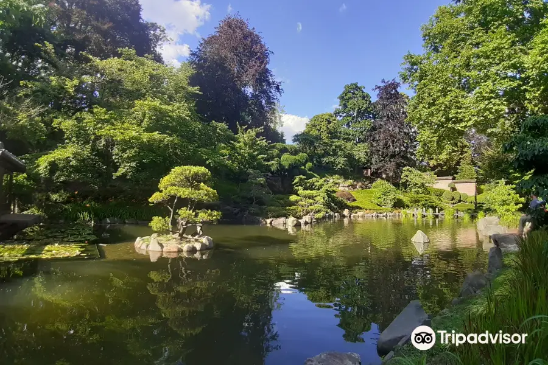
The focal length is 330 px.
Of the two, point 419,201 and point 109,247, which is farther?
point 419,201

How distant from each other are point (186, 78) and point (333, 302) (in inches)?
647

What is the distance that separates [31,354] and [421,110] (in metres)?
13.8

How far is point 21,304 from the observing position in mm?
5098

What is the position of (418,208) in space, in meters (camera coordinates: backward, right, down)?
(-23.00, 10.17, 1.82)

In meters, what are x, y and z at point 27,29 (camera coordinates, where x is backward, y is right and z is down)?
(-14.93, -11.27, -6.99)

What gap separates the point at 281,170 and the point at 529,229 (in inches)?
722

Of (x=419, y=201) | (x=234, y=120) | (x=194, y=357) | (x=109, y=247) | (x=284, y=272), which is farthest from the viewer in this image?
(x=234, y=120)

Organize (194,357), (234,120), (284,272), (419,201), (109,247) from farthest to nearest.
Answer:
1. (234,120)
2. (419,201)
3. (109,247)
4. (284,272)
5. (194,357)

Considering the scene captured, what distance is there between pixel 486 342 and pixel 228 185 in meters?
20.0

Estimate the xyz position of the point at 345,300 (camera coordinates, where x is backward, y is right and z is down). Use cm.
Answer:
(-586, 128, 211)

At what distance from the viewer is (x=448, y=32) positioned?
45.0 feet

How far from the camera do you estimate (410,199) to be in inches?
913

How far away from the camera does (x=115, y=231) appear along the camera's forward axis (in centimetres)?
1248

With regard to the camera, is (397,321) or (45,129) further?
(45,129)

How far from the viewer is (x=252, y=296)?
235 inches

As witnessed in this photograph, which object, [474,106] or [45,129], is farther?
[45,129]

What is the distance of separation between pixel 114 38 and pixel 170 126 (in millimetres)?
12454

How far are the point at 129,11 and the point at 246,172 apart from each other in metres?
16.4

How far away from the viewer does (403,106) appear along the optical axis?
90.3 ft

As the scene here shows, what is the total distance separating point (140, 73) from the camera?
1580cm

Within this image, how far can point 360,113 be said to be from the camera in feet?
105

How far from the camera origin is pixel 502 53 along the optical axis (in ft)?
34.1
